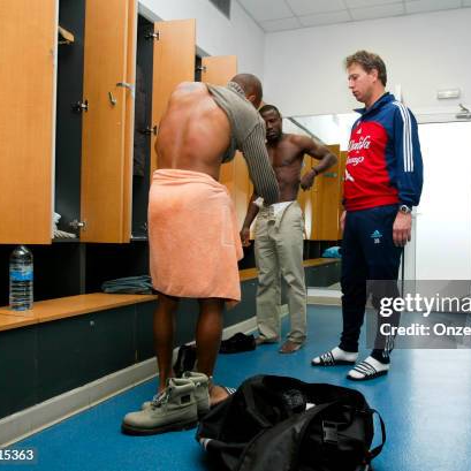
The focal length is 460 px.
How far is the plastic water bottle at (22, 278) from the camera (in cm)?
174.3
